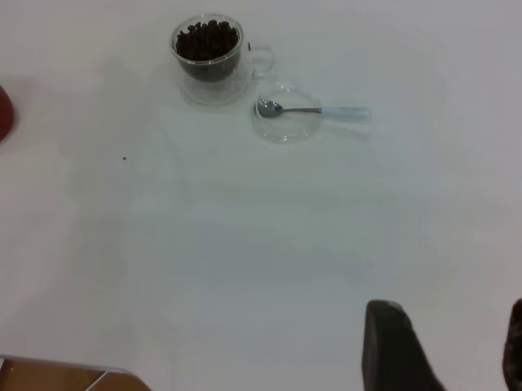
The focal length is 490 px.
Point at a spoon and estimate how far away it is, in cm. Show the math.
Location: (269, 109)
Endpoints: (256, 108), (370, 116)
Span in the image = √((370 - 256)² + (116 - 108)²) = 114 px
Actual span ≈ 13.6 cm
Depth = focal length × actual span / span in the image = 490 × 13.6 / 114 = 58.5 cm
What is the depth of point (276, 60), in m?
0.65
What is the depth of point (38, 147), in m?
0.60
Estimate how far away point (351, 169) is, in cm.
55.6
